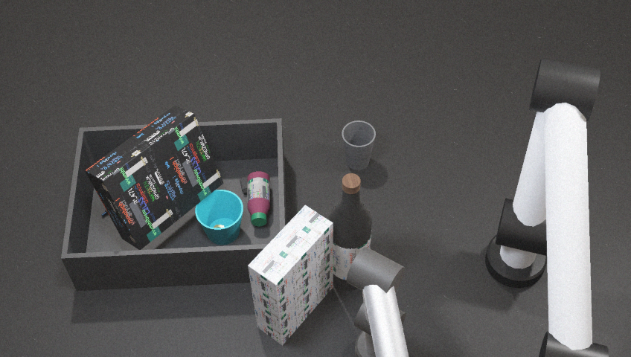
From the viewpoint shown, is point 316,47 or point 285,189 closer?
point 285,189

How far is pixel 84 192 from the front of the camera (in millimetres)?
1733

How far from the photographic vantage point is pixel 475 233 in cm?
173.8

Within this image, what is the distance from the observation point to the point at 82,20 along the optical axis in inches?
82.82

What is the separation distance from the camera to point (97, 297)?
166.8cm

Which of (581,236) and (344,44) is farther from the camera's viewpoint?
(344,44)

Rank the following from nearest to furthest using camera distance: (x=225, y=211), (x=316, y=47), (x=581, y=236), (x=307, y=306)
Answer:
1. (x=581, y=236)
2. (x=307, y=306)
3. (x=225, y=211)
4. (x=316, y=47)

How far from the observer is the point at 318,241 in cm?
147.8

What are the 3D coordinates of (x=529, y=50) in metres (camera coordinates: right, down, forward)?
(0.487, -0.291, 2.022)

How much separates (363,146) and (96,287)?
1.900 feet

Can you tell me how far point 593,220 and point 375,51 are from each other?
62.1cm

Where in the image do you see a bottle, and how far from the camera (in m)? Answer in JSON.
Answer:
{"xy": [349, 230], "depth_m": 1.509}

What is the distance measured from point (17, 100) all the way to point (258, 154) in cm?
56.6

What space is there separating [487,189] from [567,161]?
420 mm

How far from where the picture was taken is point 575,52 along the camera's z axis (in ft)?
6.62

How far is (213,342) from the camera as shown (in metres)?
1.61

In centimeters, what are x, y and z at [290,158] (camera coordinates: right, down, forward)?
(-5.2, -4.1, 185.3)

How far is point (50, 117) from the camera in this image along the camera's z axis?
1928 millimetres
